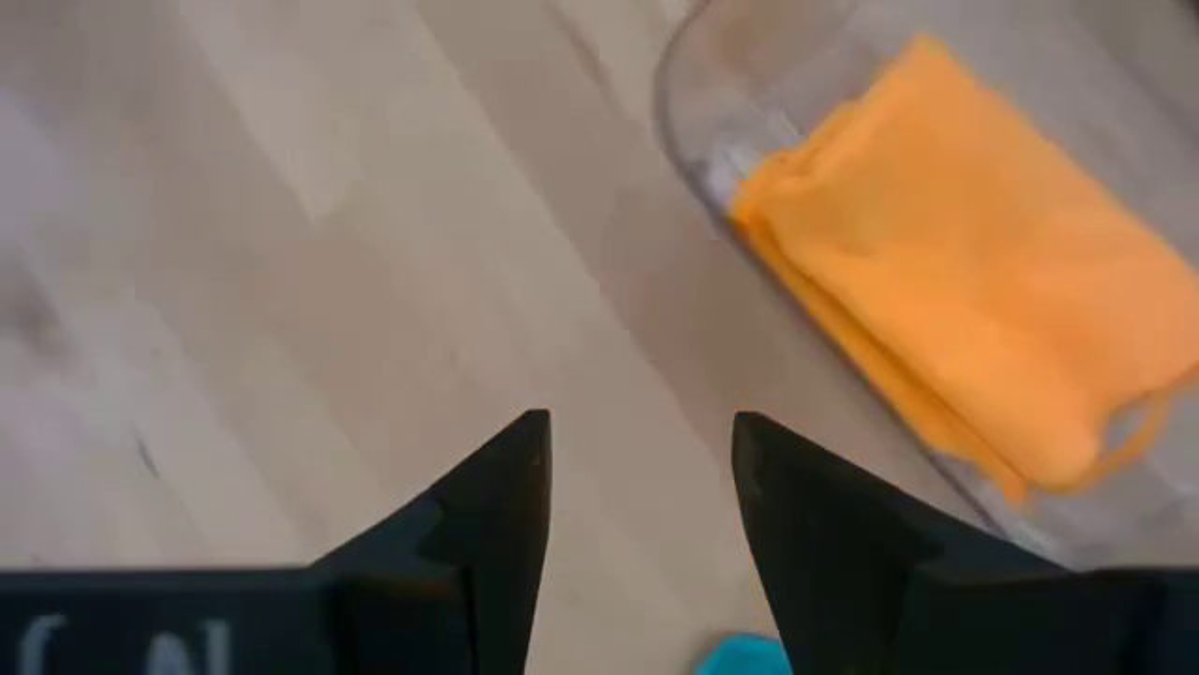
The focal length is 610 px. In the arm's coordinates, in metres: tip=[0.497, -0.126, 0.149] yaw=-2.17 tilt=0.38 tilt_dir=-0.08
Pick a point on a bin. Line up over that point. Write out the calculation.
Bin: pixel (697, 77)
Where the gripper would land: (696, 370)
Offset right in the picture ≈ -0.001 m
Offset up in the picture ≈ 0.120 m
Picture right, in the arm's axes = (cos(yaw), sin(yaw)) = (cos(-2.17), sin(-2.17)) = (-0.564, -0.826)
Picture up, in the arm's axes = (-sin(yaw), cos(yaw)) = (0.826, -0.564)
Move = offset right · picture right + offset up · picture up = -0.001 · (-0.564, -0.826) + 0.120 · (0.826, -0.564) = (0.100, -0.067) m
Target = tip + move = (0.497, -0.126) + (0.100, -0.067) = (0.597, -0.193) m
Distance to move = √(0.100² + (-0.067)²) = 0.120 m
Already lined up (within 0.02 m)? 0.120 ≥ 0.02, so no
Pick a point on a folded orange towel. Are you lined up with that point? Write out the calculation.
Folded orange towel: pixel (965, 338)
Where the gripper would land: (696, 370)
Offset right in the picture ≈ 0.095 m
Offset up in the picture ≈ 0.015 m
Picture right, in the arm's axes = (cos(yaw), sin(yaw)) = (cos(-2.17), sin(-2.17)) = (-0.564, -0.826)
Picture up, in the arm's axes = (-sin(yaw), cos(yaw)) = (0.826, -0.564)
Move = offset right · picture right + offset up · picture up = 0.095 · (-0.564, -0.826) + 0.015 · (0.826, -0.564) = (-0.041, -0.087) m
Target = tip + move = (0.497, -0.126) + (-0.041, -0.087) = (0.456, -0.213) m
Distance to move = √((-0.041)² + (-0.087)²) = 0.096 m
Lined up (within 0.02 m)? 0.096 ≥ 0.02, so no
